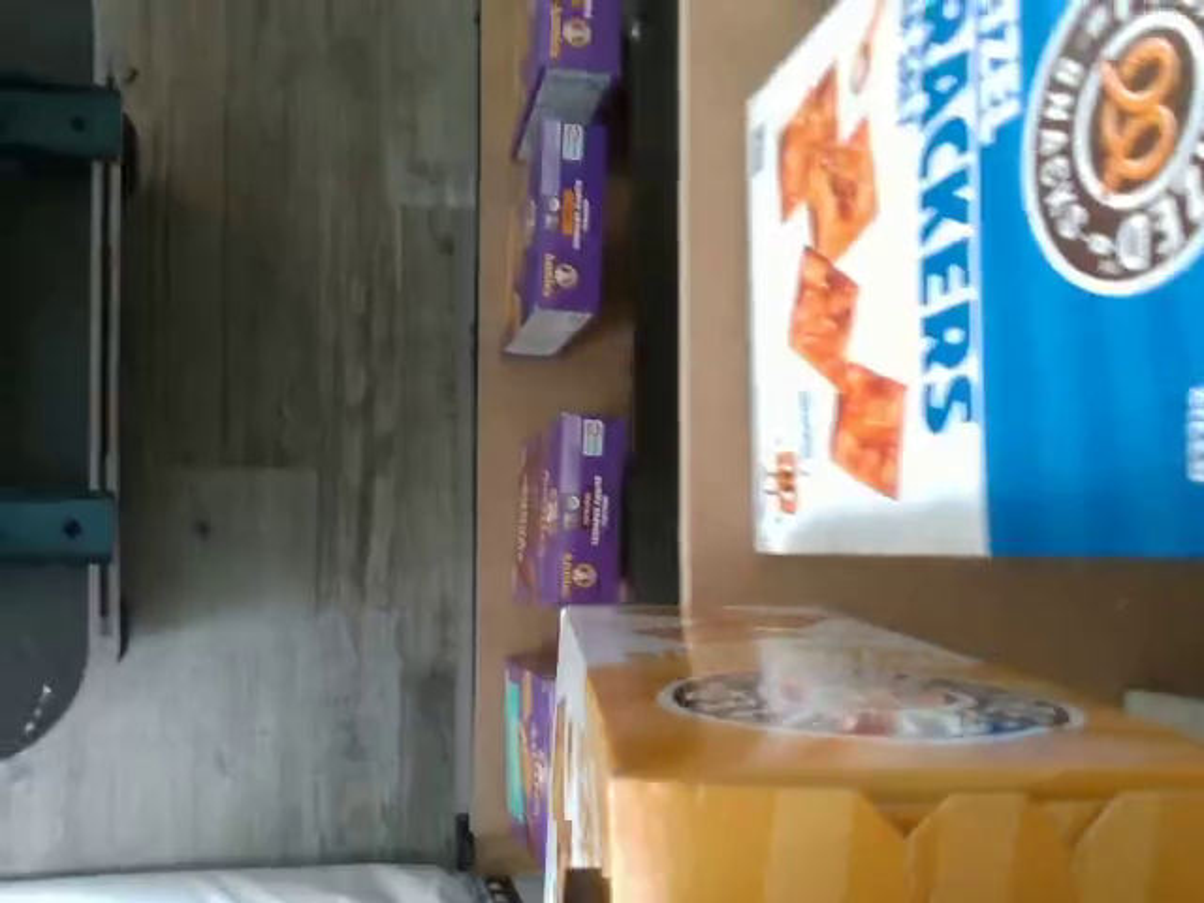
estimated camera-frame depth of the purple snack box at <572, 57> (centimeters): 81.7
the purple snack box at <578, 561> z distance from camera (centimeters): 78.8
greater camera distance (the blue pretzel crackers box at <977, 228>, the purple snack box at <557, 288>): purple snack box
